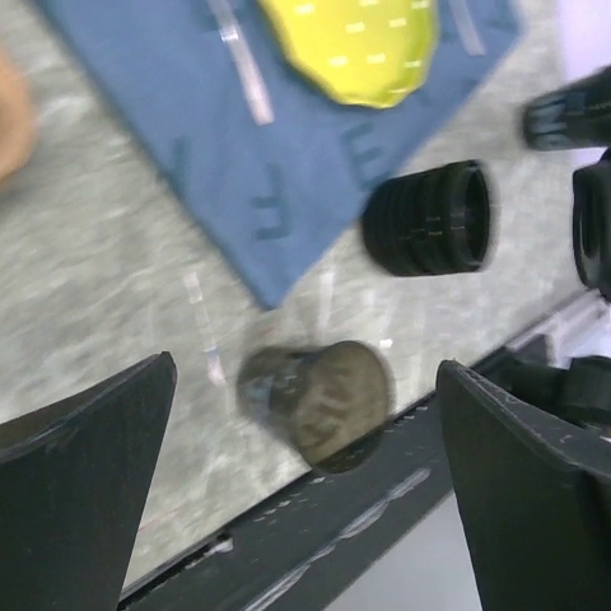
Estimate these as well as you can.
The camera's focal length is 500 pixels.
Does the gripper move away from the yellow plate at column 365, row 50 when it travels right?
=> Nope.
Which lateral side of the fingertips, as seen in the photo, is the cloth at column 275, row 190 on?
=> Left.
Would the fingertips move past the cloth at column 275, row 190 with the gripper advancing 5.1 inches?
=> Nope.
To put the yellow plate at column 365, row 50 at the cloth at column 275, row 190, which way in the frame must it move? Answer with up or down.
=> Down.
